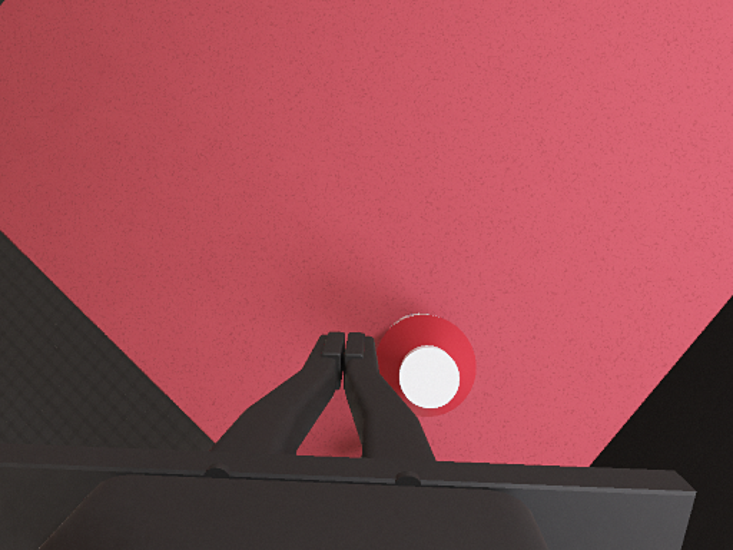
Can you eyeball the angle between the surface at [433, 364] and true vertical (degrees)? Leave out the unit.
90
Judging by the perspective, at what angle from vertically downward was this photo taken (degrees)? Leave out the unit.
8
